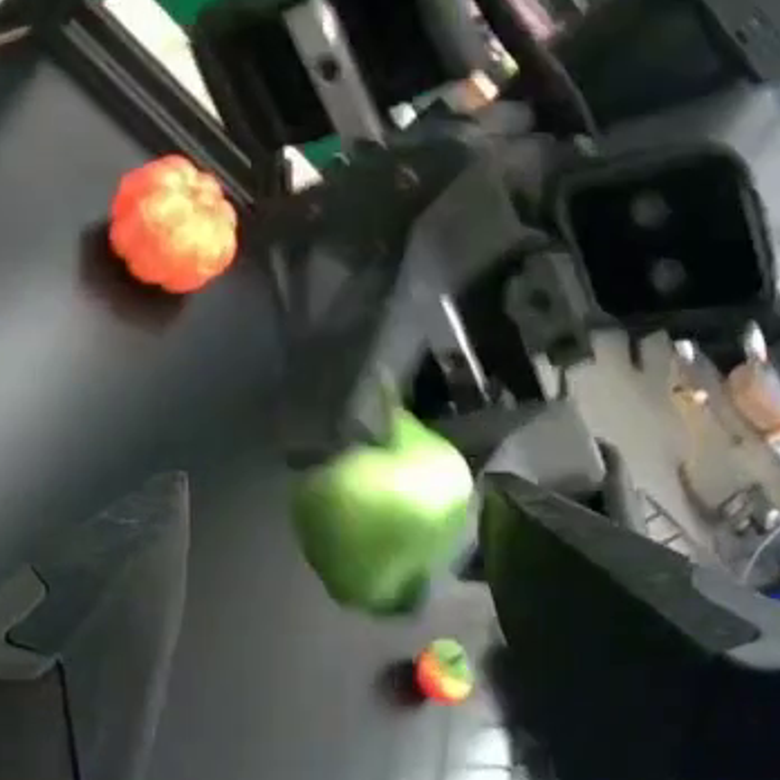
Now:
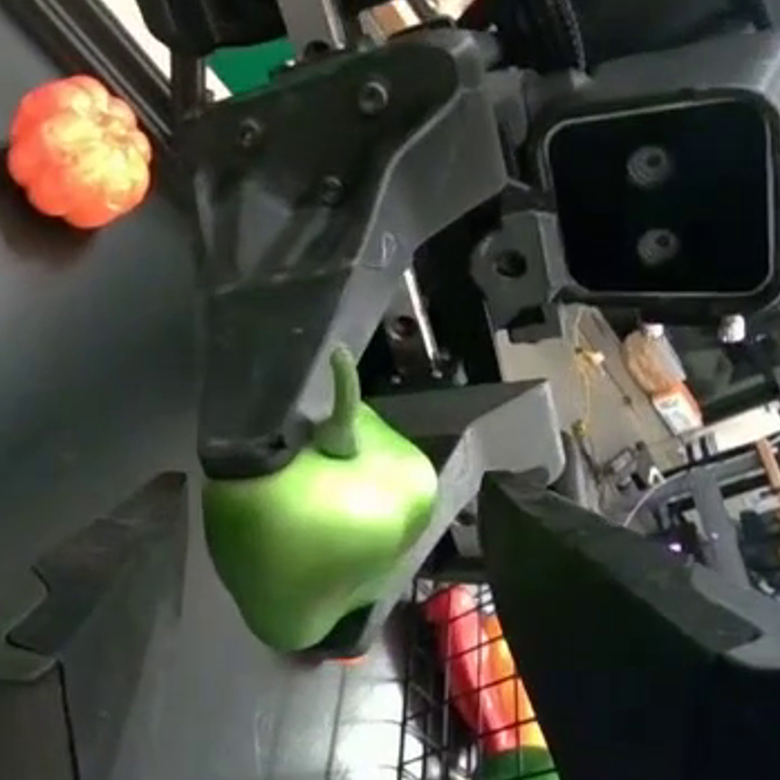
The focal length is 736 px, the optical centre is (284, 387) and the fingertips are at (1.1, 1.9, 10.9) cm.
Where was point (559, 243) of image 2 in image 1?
[583, 278]
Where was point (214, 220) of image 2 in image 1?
[289, 283]
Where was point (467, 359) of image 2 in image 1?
[511, 383]
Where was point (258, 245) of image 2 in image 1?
[325, 299]
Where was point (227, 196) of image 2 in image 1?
[298, 264]
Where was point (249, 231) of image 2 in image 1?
[317, 288]
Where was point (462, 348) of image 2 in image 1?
[506, 374]
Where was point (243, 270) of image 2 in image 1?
[313, 319]
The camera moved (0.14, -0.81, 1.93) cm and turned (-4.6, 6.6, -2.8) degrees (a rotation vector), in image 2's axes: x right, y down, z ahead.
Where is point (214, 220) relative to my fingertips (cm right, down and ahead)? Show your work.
Same point in image 1: (289, 283)
Lens distortion: small
Corrected for the turn = (289, 283) rotated by (4.6, -6.6, 2.8) degrees = (210, 219)
Parallax in x = 210 - 214 = -4 px, too small to triangulate
Depth: about 13.8 cm
Right of the camera = (x - centre x) * depth / focal length = (214 - 284) * 13.8 / 736 = -1.3 cm
Down from the camera = (y - centre y) * depth / focal length = (220 - 387) * 13.8 / 736 = -3.1 cm
Offset = (right, down, depth) - fingertips = (-1.3, -3.1, 13.8) - (1.1, 1.9, 10.9) = (-2.4, -5.0, 2.9) cm
Between the fingers? no
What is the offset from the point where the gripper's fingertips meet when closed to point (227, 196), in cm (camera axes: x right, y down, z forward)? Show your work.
Same point in image 1: (298, 264)
Lens distortion: too large to triangulate
Depth: about 13.9 cm
Right of the camera = (x - centre x) * depth / focal length = (227 - 284) * 13.9 / 736 = -1.1 cm
Down from the camera = (y - centre y) * depth / focal length = (196 - 387) * 13.9 / 736 = -3.6 cm
Offset = (right, down, depth) - fingertips = (-1.1, -3.6, 13.9) - (1.1, 1.9, 10.9) = (-2.2, -5.5, 3.0) cm
Between the fingers? no
